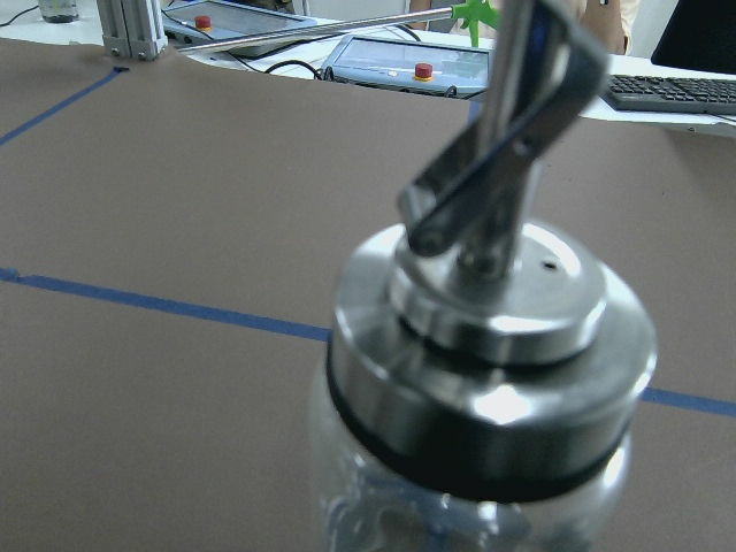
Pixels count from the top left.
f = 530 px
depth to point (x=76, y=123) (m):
0.498
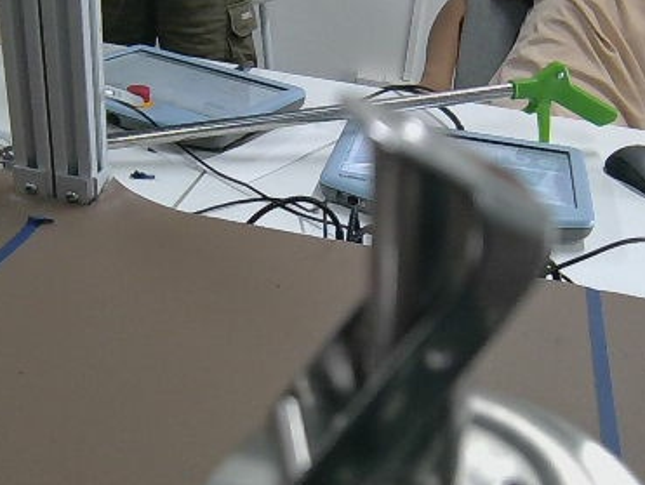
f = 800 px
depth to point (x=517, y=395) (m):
0.467
